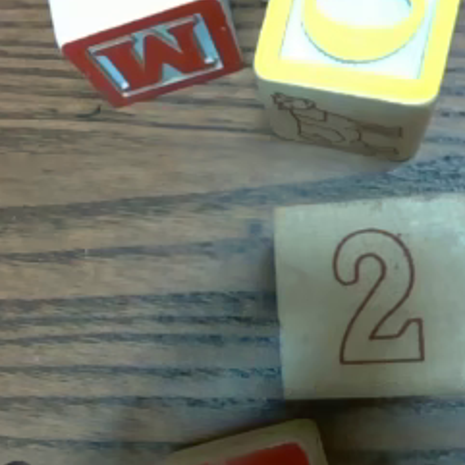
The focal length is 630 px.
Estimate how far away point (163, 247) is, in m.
0.13
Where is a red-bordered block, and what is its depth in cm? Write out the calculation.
Location: (170, 51)
Edge pixels: (87, 78), (232, 30)
Apparent size = sqrt((232 - 87)**2 + (78 - 30)**2) = 153 px
True size ~ 3.0 cm
Distance = focal length * true size / apparent size = 630 * 3.0 / 153 = 12.4 cm
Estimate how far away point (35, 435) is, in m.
0.13
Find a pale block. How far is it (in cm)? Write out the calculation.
Location: (359, 24)
Edge pixels: (267, 11), (446, 51)
Apparent size = sqrt((446 - 267)**2 + (51 - 11)**2) = 183 px
True size ~ 2.9 cm
Distance = focal length * true size / apparent size = 630 * 2.9 / 183 = 10.0 cm
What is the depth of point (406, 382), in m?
0.09
